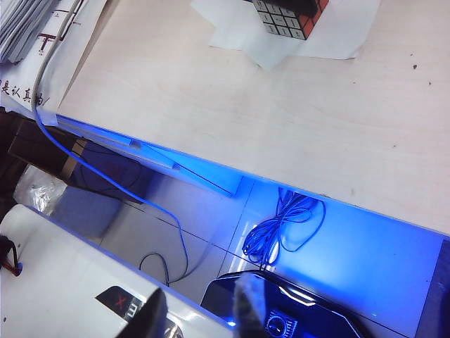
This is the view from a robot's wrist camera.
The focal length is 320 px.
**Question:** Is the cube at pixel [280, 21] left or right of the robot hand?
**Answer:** right

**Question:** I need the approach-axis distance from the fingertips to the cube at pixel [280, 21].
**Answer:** about 13.5 in

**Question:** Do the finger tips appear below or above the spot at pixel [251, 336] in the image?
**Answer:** above

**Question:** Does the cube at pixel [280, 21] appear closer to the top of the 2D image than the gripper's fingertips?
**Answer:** yes

